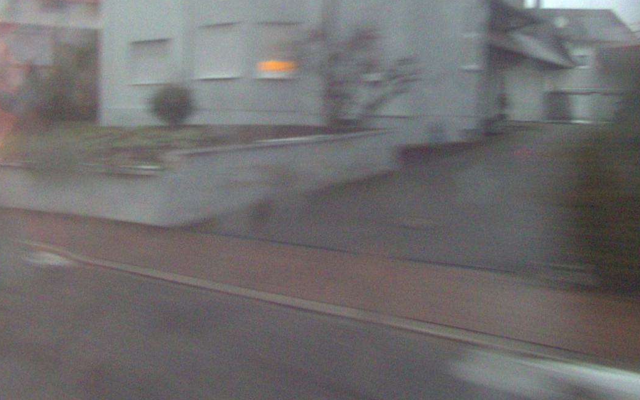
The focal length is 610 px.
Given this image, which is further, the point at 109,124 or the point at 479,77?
the point at 479,77

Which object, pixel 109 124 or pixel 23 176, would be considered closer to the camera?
pixel 23 176

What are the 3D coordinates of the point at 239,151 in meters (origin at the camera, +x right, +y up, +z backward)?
(-1.38, 0.81, -10.31)

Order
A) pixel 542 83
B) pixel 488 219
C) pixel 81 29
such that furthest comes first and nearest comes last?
pixel 542 83, pixel 81 29, pixel 488 219

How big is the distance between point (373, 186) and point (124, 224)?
4.59 metres

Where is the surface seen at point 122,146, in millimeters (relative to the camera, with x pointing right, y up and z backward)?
(-3593, 945, -10863)

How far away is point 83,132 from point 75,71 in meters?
5.90

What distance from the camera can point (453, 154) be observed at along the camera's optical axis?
14.8 metres

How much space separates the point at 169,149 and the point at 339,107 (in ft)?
15.3

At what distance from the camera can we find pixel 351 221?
8.69 meters

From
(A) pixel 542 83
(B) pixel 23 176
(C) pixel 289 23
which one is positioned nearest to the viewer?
(B) pixel 23 176

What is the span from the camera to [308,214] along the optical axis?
368 inches

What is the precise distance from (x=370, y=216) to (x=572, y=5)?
4426 cm

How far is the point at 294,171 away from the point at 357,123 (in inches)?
115

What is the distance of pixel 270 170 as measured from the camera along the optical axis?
10.9m

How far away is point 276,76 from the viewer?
13.9m

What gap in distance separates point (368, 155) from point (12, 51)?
1509 cm

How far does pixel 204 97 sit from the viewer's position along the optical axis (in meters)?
14.5

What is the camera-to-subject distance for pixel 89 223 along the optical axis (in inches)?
365

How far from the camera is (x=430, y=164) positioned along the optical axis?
13.5 m

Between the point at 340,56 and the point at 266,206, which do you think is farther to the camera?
the point at 340,56

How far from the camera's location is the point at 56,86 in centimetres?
1845

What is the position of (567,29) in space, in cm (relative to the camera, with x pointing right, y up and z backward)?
(1749, 1181, -4411)
